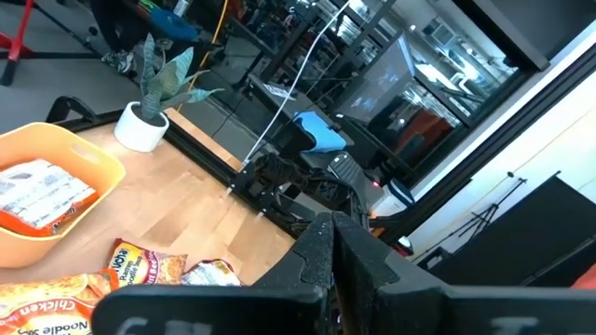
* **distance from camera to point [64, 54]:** 224 centimeters
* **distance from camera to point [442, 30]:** 319 centimeters
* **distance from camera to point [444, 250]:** 319 centimeters
